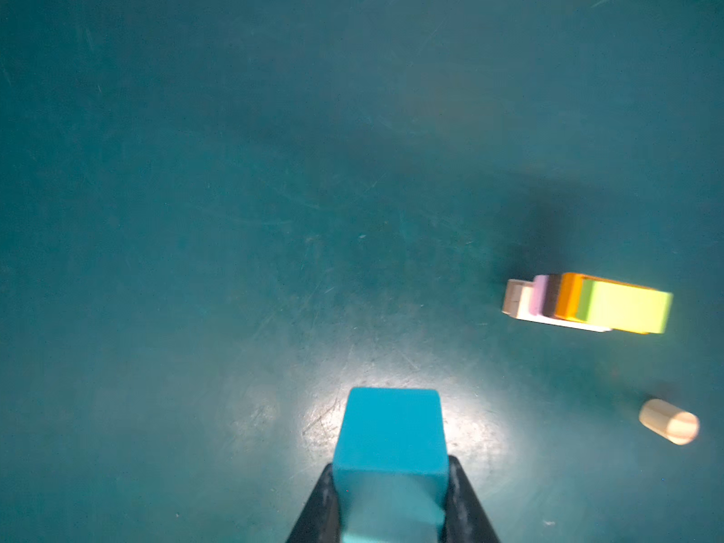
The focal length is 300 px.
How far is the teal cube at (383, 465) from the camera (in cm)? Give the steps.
Real span ≈ 3.0 cm
Opposite edges: (332, 465), (448, 465)
Apparent span = 448 - 332 = 116 px
Depth = focal length × real span / apparent span = 300 × 3.0 / 116 = 7.8 cm
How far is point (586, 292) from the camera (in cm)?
18.8
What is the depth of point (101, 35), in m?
0.226
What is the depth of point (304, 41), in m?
0.239
